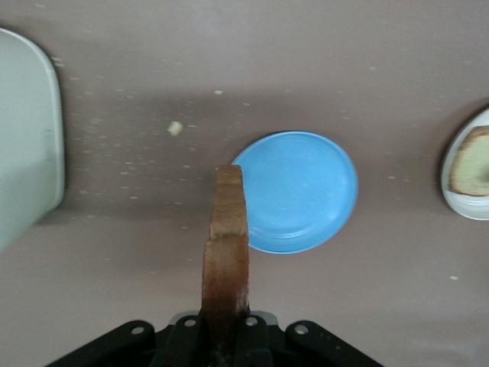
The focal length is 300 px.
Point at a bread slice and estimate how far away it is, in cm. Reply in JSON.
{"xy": [227, 252], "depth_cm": 11.6}
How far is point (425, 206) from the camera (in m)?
0.486
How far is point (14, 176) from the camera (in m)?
0.293
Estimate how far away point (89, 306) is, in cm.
51.5
